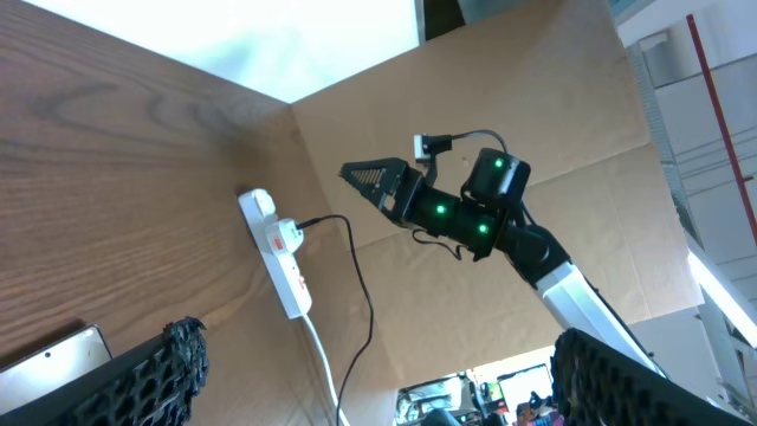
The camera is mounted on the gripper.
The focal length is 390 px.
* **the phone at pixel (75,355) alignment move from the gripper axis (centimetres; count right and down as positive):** (-21.4, 13.5)
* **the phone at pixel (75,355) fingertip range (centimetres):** 28.2
